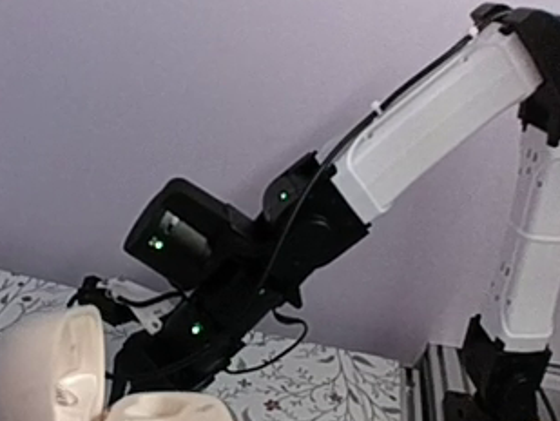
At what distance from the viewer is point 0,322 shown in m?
0.686

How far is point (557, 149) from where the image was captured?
0.459 metres

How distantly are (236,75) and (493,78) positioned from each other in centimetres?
37.3

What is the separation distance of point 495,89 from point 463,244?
357 millimetres

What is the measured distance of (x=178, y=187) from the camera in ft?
1.461

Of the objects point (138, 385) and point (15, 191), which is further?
point (15, 191)

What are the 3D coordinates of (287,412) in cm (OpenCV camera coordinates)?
(1.2, 21.1, 62.9)

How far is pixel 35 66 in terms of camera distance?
0.763 m

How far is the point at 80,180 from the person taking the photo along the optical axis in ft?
2.641

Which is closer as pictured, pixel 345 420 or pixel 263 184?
pixel 345 420

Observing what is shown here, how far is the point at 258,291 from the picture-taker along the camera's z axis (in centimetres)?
46.4

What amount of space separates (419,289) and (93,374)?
736 mm

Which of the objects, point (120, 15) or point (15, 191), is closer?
point (120, 15)

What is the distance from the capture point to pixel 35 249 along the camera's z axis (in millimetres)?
851

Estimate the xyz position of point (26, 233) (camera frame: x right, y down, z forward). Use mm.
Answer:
(-367, 33, 845)

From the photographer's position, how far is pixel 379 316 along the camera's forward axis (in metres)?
0.804

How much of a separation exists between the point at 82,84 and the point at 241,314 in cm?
44.1

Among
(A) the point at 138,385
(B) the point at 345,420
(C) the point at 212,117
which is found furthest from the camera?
(C) the point at 212,117

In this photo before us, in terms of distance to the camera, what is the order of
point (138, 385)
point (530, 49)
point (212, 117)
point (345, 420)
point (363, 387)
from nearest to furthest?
1. point (530, 49)
2. point (138, 385)
3. point (345, 420)
4. point (363, 387)
5. point (212, 117)

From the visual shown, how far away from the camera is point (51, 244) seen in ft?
2.767

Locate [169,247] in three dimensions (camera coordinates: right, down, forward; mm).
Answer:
(-81, 27, 449)

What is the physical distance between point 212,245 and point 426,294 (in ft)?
1.369

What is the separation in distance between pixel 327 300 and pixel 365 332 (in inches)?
2.77
